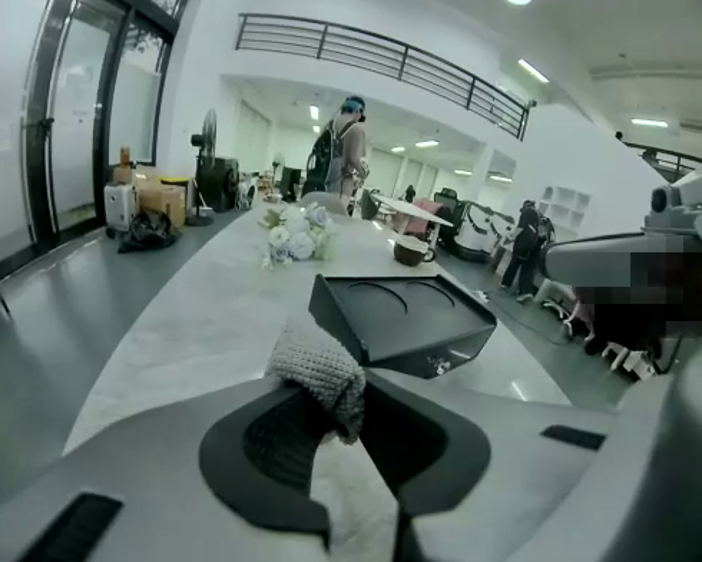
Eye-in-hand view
Prompt: Kindly provide the distance between the point at (275, 235) and the black box at (400, 317). I need it in centimetres.
Response: 31 cm.

Prompt: Kindly provide the distance between the point at (338, 412) and the cloth at (321, 369). I need it in centimetres.
Response: 3 cm.

Prompt: Kindly provide the distance between the point at (221, 161) and the point at (139, 306). I need it in centimetres.
Response: 242 cm.

Prompt: Kindly provide the distance between the point at (192, 109) and the point at (390, 181). I need it in centimetres.
Response: 446 cm.

